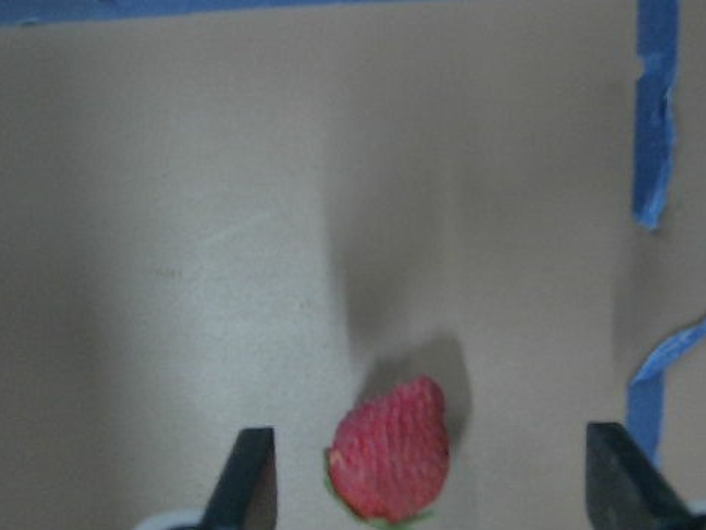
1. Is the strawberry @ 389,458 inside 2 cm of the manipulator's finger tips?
Yes.
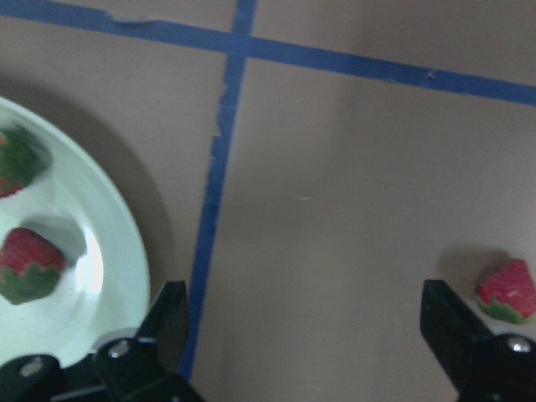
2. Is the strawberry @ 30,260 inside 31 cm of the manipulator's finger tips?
Yes.
